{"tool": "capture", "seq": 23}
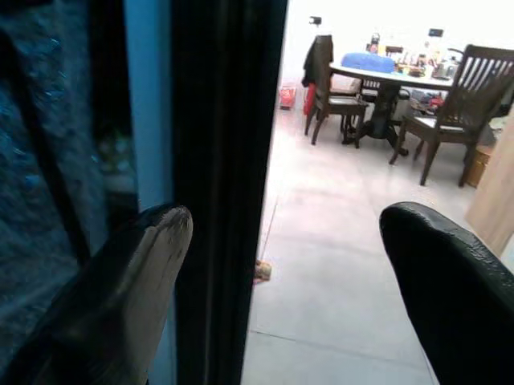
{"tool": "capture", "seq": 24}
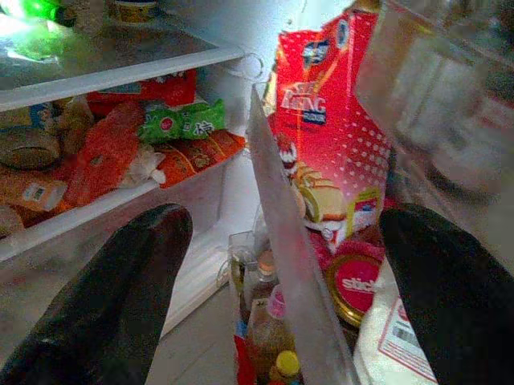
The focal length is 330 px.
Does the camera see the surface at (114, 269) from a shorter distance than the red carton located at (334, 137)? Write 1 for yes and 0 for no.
1
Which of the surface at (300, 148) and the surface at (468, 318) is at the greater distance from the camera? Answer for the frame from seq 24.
The surface at (300, 148) is farther.
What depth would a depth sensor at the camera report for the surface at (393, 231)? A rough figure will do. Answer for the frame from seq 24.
Estimated at 94 mm.
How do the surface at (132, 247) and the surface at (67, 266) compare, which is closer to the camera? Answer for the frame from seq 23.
the surface at (132, 247)
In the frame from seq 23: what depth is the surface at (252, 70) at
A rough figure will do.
Around 192 mm.
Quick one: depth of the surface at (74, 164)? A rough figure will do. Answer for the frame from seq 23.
Roughly 232 mm.
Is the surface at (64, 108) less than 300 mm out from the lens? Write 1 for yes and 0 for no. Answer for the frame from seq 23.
1
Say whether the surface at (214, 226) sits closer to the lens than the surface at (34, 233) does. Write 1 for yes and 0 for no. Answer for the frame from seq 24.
0
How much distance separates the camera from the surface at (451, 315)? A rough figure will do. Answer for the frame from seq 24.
Looks like 72 mm.
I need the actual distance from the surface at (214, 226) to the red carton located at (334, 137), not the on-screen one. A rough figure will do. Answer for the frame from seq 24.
Straight line: 644 mm.
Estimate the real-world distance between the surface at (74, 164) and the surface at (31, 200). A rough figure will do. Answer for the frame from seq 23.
Approximately 37 mm.
